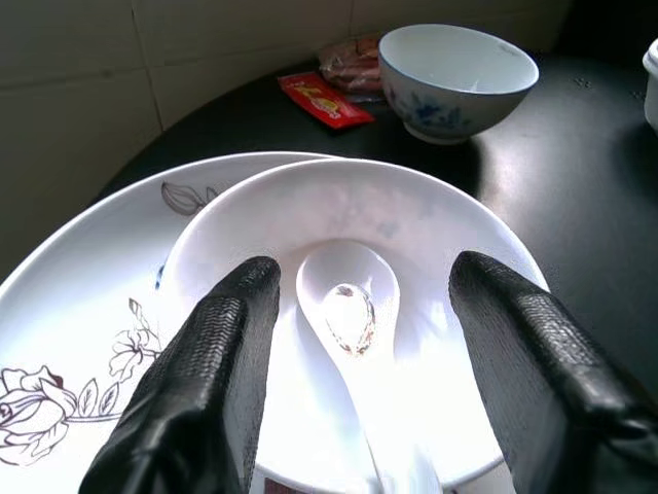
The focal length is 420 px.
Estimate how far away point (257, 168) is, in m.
0.223
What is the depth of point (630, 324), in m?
0.207
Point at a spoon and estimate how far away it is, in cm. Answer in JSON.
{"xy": [348, 290], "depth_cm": 18.4}
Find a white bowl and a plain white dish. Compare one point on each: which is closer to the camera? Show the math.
White bowl: pixel (453, 79), depth: about 32.8 cm
Plain white dish: pixel (80, 339), depth: about 16.3 cm
Comparison: 16.3 < 32.8
Answer: plain white dish
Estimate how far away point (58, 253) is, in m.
0.171
